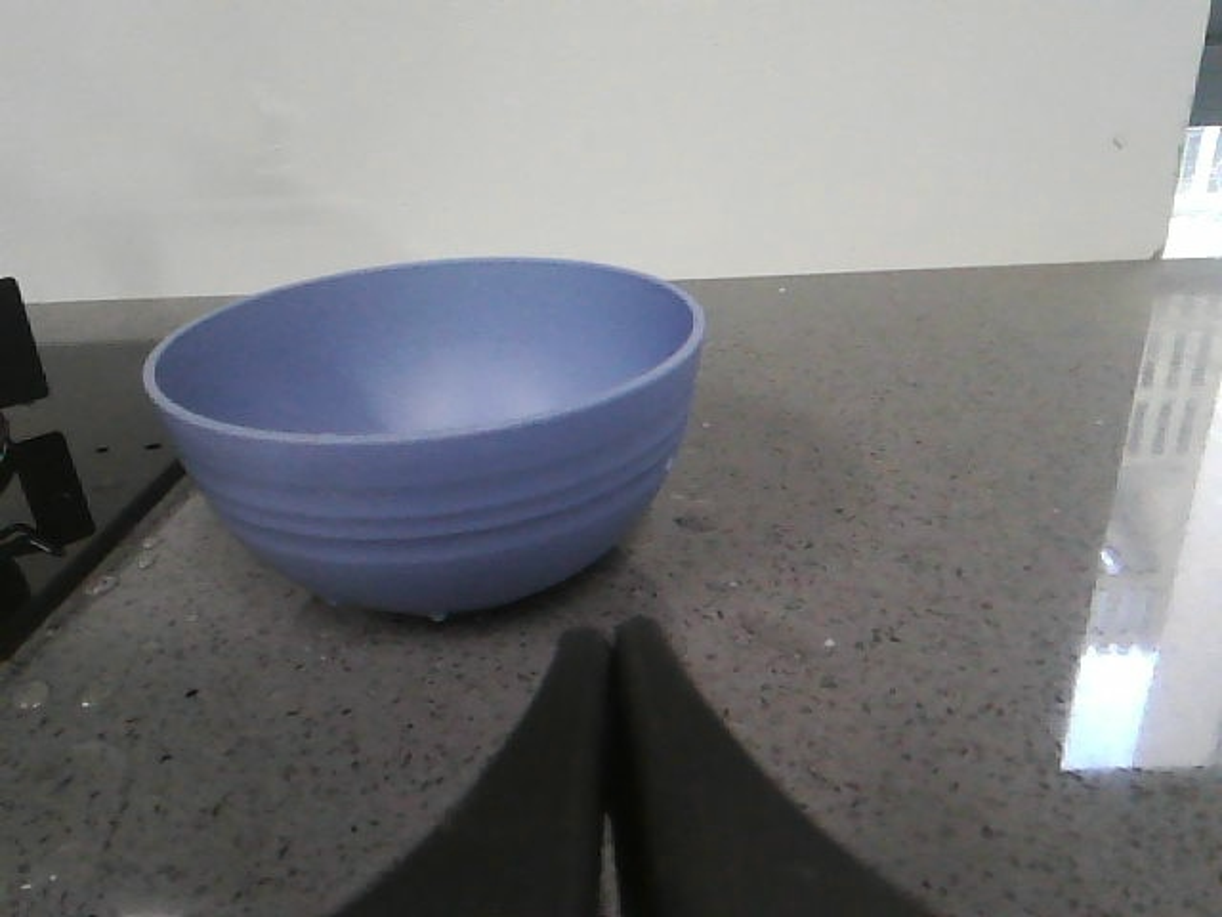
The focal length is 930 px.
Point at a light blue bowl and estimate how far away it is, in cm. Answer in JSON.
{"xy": [426, 438], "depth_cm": 19.1}
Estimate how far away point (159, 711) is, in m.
0.230
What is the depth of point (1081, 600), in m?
0.256
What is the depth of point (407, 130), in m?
0.541
